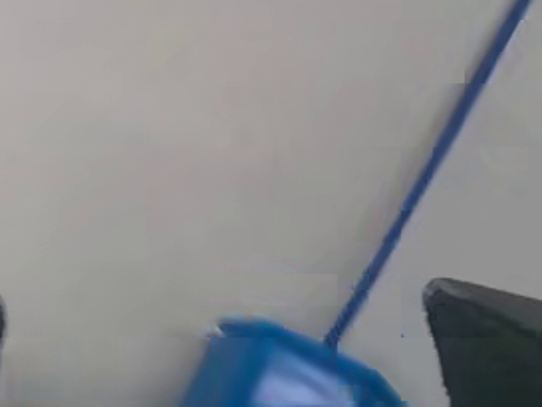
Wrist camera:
measured distance pixel (259, 167) to pixel (346, 384) (centimetres)	4.3
3D distance between pixel (316, 134) and pixel (282, 358) (centimetres)	4.5
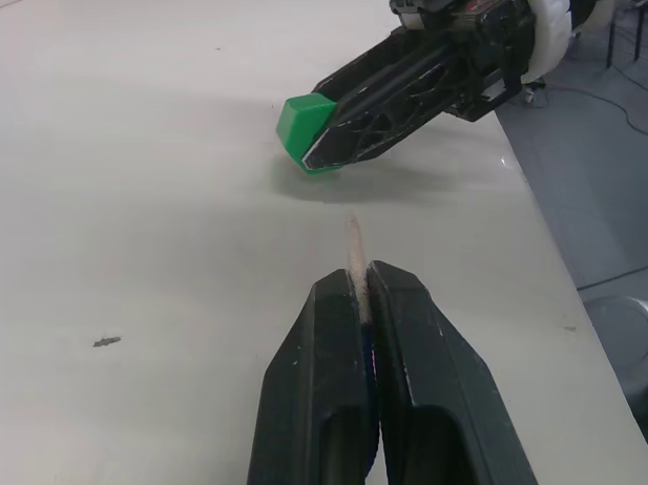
measured distance the green cube located at (304, 122) to pixel (408, 192) (centimetres)	5.9
3D distance between pixel (477, 111) and pixel (147, 355) (centimetres)	16.3
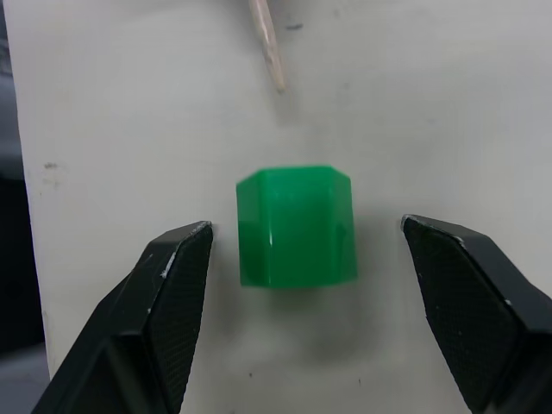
measured distance pixel (494, 271) to the small green plastic cube located at (297, 225) (centimetres)	4.2
3D distance between pixel (422, 310) and pixel (203, 244) (centimetres)	6.5
